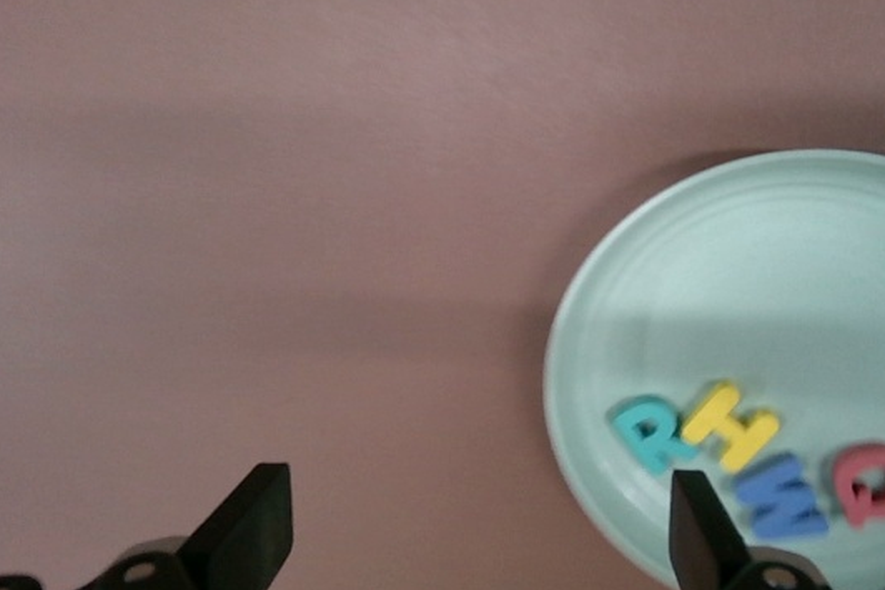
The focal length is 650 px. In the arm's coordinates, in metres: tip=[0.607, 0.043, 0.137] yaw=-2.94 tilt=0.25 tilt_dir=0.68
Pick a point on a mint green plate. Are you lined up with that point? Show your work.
Mint green plate: at (870, 299)
Where the gripper would land: (557, 353)
Error right in the image ~ 0.125 m
Error up in the image ~ 0.021 m
Image right, in the arm's axes = (cos(yaw), sin(yaw)) = (cos(-2.94), sin(-2.94)) = (-0.980, -0.200)
Image up, in the arm's axes = (-sin(yaw), cos(yaw)) = (0.200, -0.980)
Move = error right * image right + error up * image up = 0.125 * (-0.980, -0.200) + 0.021 * (0.200, -0.980) = (-0.118, -0.046) m
New position = tip + move = (0.607, 0.043) + (-0.118, -0.046) = (0.489, -0.003) m
Distance to move = sqrt((-0.118)**2 + (-0.046)**2) = 0.127 m
Lined up (within 0.02 m)? 0.127 >= 0.02, so no
